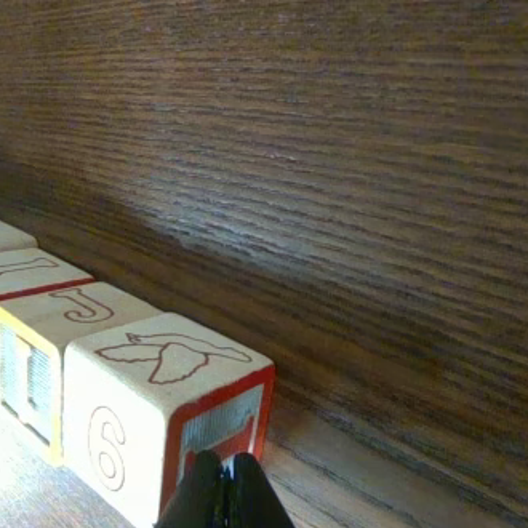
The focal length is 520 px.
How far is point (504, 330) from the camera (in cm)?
7.6
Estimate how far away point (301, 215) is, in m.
0.10
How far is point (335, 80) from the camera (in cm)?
8.7
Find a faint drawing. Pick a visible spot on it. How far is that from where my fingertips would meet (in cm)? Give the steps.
Where the fingertips would meet: pixel (221, 477), depth ≈ 9.5 cm
Faint drawing: pixel (180, 352), depth ≈ 10.2 cm
Ahead = object depth - fingertip depth = 10.2 - 9.5 = 0.7 cm
Right of the fingertips ≈ -0.8 cm
Down from the fingertips ≈ -2.2 cm
Distance = sqrt(ahead^2 + right^2 + down^2) = sqrt(0.7^2 + (-0.8)^2 + (-2.2)^2) = 2.4 cm
